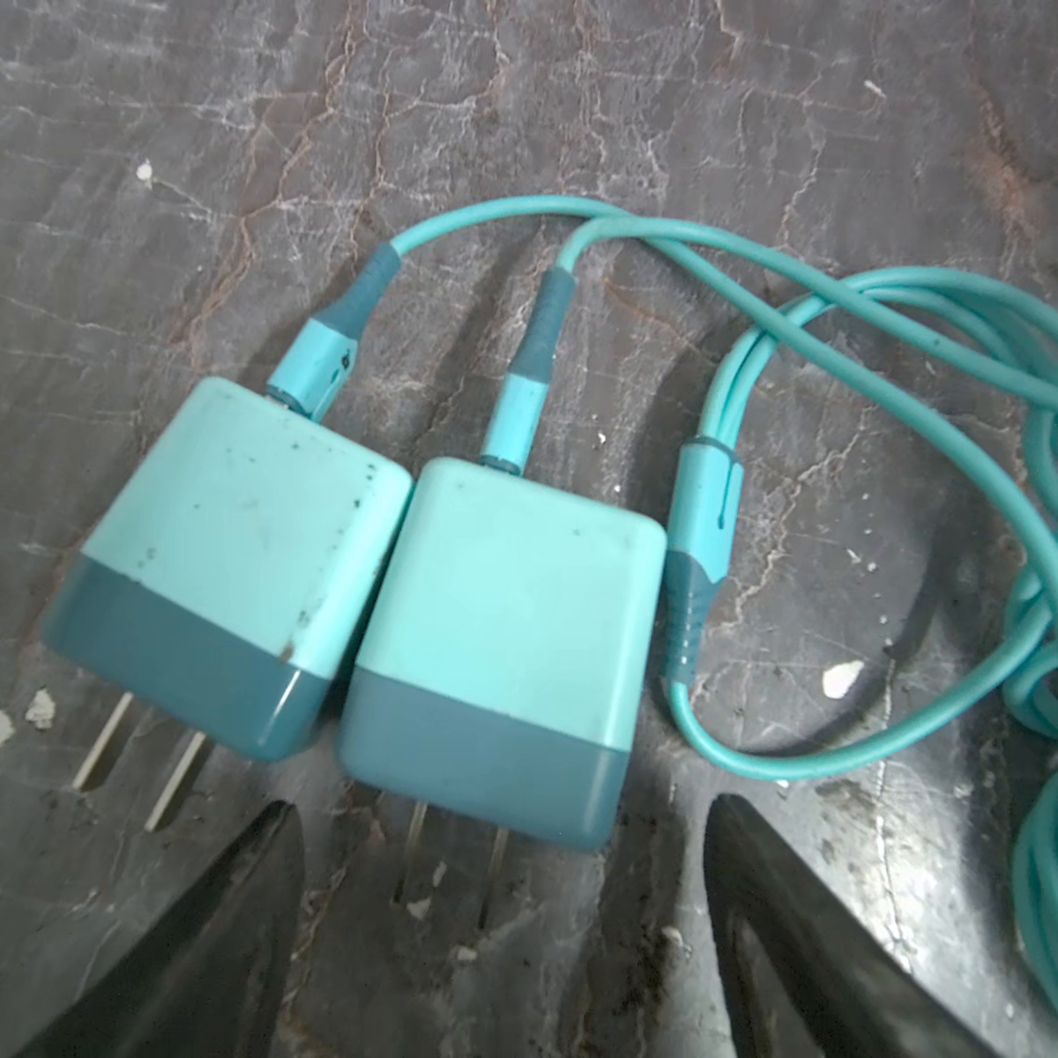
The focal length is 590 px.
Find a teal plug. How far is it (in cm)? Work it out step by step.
Position in the image: (502, 651)
Edge pixels: (373, 610), (640, 691)
Size in the image = √((640 − 373)² + (691 − 610)²) = 279 px
True size ≈ 4.0 cm
Depth = focal length × true size ÷ size in the image = 590 × 4.0 ÷ 279 = 8.5 cm
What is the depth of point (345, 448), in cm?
9.3
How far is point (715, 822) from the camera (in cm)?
8.7
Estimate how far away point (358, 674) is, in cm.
8.5
